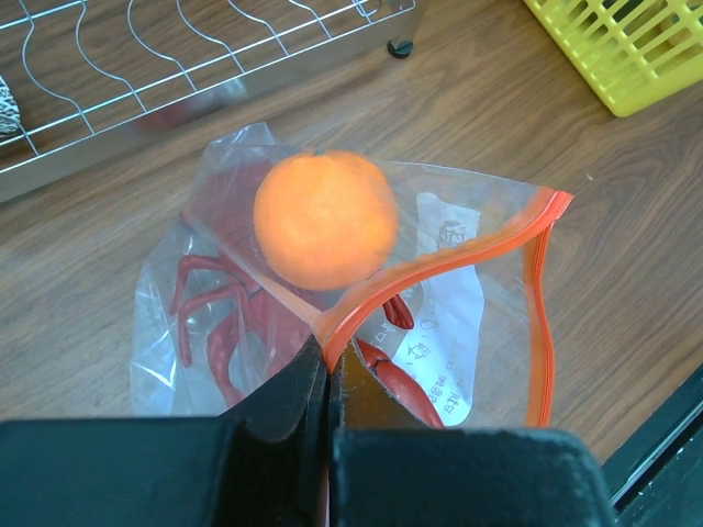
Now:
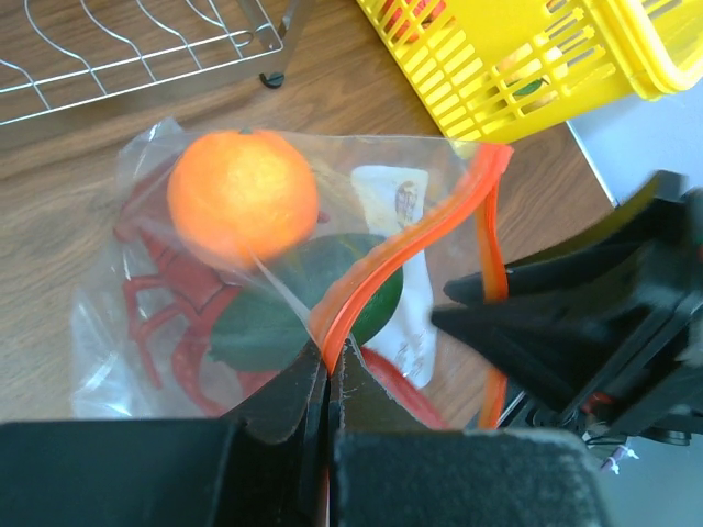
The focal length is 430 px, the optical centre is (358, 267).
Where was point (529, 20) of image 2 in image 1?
out of view
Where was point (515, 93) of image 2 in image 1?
[699, 20]
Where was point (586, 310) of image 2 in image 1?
out of view
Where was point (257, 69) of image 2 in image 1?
[387, 36]
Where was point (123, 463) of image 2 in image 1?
on the gripper
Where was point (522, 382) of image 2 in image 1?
moved
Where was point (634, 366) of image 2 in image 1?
out of view
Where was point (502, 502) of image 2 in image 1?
on the gripper
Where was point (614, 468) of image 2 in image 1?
out of view
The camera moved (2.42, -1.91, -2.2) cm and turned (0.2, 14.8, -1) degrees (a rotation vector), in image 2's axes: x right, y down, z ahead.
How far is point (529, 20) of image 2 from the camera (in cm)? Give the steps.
Match in image 1: out of view, so can't triangulate
Depth ≈ 33.7 cm
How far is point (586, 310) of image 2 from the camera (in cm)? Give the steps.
Match in image 1: out of view, so can't triangulate
Depth ≈ 15.8 cm
